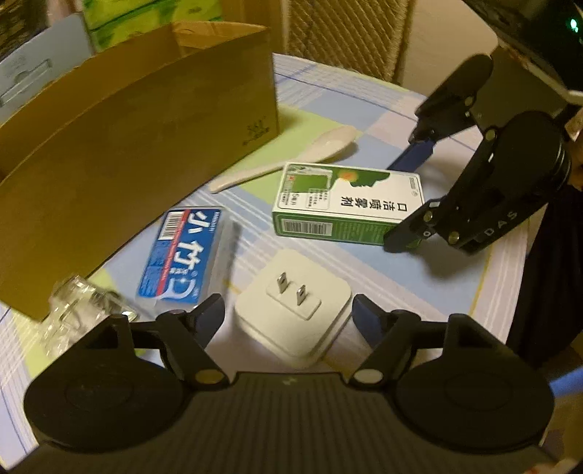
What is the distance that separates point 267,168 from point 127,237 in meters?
0.156

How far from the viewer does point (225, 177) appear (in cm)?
26.7

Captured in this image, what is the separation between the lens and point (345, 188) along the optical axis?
210mm

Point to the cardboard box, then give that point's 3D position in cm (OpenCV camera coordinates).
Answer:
[138,145], at (-12.3, -7.0, 18.2)

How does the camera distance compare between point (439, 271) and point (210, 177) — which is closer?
point (439, 271)

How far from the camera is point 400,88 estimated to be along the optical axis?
15.16 inches

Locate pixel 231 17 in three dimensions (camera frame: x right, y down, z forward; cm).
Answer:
(-22.6, -77.5, 72.1)

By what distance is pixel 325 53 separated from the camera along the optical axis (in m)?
0.821

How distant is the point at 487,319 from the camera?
6.75 inches

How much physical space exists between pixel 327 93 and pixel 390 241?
0.286 meters

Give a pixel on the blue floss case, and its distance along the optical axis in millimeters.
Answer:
(180, 257), 179 millimeters

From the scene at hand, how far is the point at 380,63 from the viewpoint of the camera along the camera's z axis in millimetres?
724

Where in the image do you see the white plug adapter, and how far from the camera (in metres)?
(293, 317), 0.182 metres

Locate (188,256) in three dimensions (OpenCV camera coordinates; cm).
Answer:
(-7.4, 1.5, 18.0)

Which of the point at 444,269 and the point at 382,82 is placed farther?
the point at 382,82

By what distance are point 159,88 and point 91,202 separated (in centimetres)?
10.6

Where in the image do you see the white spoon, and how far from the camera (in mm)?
(328, 144), 276 mm

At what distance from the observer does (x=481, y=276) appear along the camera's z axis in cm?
19.3

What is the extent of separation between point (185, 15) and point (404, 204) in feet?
1.812

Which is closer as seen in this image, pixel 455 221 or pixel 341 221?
pixel 455 221

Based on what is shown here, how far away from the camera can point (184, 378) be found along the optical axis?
6.0 cm
